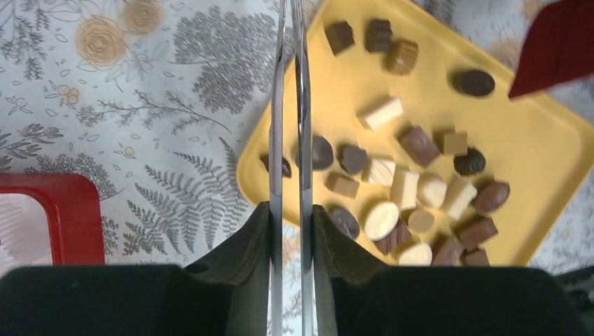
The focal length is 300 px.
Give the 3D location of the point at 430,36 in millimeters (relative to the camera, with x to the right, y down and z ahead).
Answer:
(119, -122, 270)

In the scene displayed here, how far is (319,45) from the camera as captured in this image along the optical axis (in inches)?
10.39

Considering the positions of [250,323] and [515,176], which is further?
[515,176]

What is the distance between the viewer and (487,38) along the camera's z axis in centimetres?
27.8

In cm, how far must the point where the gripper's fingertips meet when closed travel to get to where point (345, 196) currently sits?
14.7

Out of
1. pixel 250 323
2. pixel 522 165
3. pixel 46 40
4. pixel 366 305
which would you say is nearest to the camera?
pixel 366 305

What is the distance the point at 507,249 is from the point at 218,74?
33.8cm

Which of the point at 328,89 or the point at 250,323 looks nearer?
the point at 250,323

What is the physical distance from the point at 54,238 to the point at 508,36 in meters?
0.419

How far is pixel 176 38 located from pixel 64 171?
154mm

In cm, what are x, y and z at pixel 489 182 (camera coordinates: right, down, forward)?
(19.1, 1.1, 29.9)

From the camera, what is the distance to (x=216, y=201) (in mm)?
282

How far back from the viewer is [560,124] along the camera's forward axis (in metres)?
0.296

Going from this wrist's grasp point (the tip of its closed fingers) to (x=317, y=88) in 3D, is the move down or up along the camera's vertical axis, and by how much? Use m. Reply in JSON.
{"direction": "up", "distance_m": 0.093}

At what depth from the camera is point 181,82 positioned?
10.31 inches

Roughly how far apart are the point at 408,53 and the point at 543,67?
0.323ft

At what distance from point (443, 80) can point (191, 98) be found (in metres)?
0.230

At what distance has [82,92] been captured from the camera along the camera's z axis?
0.839 ft

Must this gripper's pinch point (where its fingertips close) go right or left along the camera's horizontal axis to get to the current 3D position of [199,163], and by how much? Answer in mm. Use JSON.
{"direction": "left", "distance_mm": 88}

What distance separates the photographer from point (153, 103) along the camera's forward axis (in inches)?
10.33

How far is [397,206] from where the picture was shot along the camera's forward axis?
0.279 m

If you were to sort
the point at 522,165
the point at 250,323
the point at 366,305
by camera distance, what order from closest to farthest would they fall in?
the point at 366,305
the point at 250,323
the point at 522,165

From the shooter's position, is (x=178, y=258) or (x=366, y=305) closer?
(x=366, y=305)

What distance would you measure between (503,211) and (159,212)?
1.118ft

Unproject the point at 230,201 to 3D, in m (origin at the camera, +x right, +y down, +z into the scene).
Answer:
(-0.064, 0.029, 0.283)

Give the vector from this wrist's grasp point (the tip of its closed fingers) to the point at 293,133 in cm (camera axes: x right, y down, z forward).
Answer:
(-0.2, -5.3, 12.4)

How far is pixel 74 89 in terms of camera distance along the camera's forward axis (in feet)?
0.836
